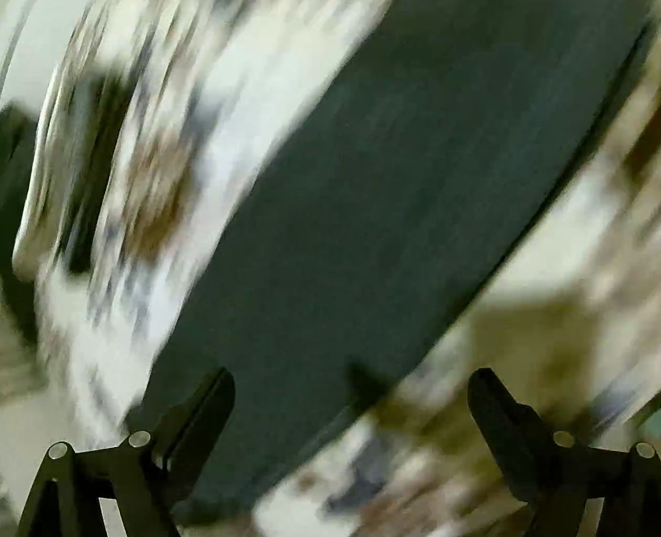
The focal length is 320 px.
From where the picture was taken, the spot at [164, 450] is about 6.3 cm away.
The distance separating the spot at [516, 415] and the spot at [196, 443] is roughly 9.0 cm.
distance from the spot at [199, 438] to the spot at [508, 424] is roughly 8.7 cm
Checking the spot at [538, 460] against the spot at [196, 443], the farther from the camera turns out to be the spot at [196, 443].
